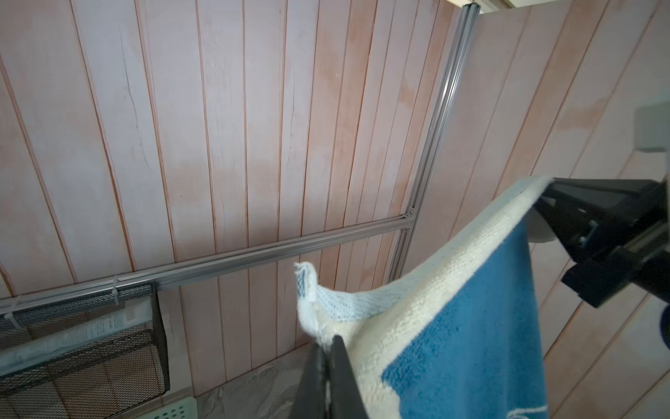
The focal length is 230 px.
camera to the spot at (x=188, y=106) distance pls
A) 39.2 centimeters
B) 74.3 centimeters
-> A
camera to the spot at (x=310, y=104) distance pls
A) 80.6 centimeters
B) 50.9 centimeters
-> B
camera to the spot at (x=277, y=229) distance pls
A) 28.4 centimeters
B) 57.7 centimeters
-> B
camera to the spot at (x=61, y=187) distance pls
A) 67.3 centimeters
B) 34.0 centimeters
-> B
